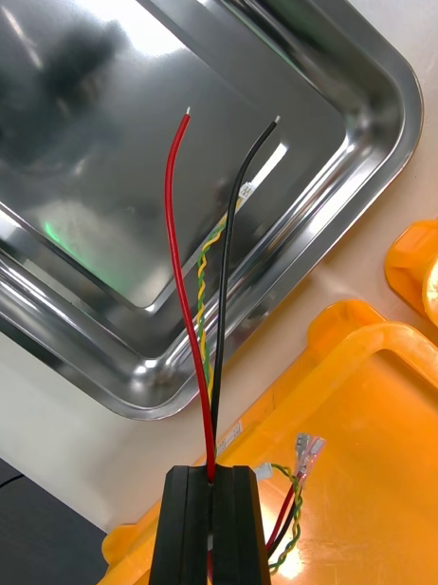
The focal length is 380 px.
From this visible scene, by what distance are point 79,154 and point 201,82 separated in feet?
0.280

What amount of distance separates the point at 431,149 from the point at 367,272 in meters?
0.080

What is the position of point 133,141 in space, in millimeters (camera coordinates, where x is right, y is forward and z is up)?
(-52, 226, 91)

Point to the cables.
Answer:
(172, 230)

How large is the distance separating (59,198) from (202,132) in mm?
100

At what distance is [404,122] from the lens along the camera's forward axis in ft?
0.622

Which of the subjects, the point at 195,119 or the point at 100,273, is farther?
the point at 100,273

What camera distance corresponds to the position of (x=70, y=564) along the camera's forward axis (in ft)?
3.597

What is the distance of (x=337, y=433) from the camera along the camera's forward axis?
0.272m

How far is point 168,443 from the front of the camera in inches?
11.11

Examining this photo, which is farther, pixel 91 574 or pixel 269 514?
pixel 91 574

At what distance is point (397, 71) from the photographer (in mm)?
184

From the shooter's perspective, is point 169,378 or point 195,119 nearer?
point 195,119

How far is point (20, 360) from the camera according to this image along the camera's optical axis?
26.9 centimetres

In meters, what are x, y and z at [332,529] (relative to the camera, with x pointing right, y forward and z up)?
(0.090, 0.294, -0.188)

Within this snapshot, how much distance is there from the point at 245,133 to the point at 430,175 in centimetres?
11.4

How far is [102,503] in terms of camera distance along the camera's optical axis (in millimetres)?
300

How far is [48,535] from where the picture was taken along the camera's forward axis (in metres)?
1.069
